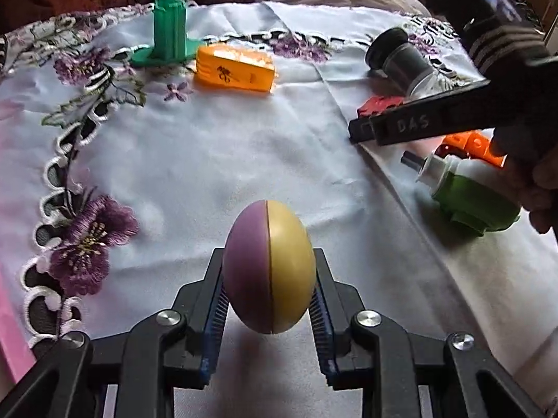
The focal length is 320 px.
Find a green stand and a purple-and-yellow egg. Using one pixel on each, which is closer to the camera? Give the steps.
Green stand: pixel (171, 47), depth ≈ 26.7 cm
Purple-and-yellow egg: pixel (269, 256), depth ≈ 8.2 cm
Compare the depths: 8.2 < 26.7
Answer: purple-and-yellow egg
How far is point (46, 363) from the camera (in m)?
0.051
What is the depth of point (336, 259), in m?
0.169
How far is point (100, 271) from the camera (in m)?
0.143
